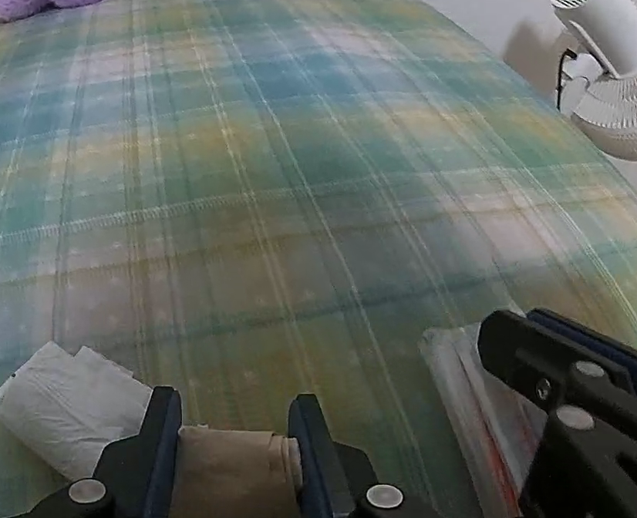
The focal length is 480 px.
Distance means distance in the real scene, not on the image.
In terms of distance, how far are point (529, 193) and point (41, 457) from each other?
0.227 meters

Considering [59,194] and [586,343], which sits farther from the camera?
[59,194]

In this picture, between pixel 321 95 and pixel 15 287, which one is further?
pixel 321 95

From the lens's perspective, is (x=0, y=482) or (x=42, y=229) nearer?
(x=0, y=482)

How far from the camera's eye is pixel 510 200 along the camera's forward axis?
0.688 ft

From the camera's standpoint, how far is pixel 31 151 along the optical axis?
0.199m

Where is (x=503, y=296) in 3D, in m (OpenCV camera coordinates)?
(0.070, 0.013, 0.170)

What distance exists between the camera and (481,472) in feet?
0.406

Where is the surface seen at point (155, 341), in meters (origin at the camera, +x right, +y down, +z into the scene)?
(-0.050, 0.026, 0.140)

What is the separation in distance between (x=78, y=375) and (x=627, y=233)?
0.251 meters

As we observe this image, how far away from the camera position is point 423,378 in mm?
143

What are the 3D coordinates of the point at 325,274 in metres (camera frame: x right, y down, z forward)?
(0.003, 0.005, 0.166)

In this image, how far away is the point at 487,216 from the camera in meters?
0.199

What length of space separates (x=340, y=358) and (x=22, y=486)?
0.335ft

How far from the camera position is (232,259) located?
166 mm

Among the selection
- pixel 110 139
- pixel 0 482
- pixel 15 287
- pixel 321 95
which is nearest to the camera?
pixel 0 482

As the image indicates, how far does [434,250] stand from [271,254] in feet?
0.206

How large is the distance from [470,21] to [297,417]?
0.681 metres

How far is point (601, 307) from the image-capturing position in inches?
6.81

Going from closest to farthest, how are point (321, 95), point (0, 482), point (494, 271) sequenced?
point (0, 482), point (494, 271), point (321, 95)

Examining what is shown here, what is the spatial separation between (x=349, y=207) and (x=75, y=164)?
12.5cm

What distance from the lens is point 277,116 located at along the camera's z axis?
0.232 m

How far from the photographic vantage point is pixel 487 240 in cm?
18.9
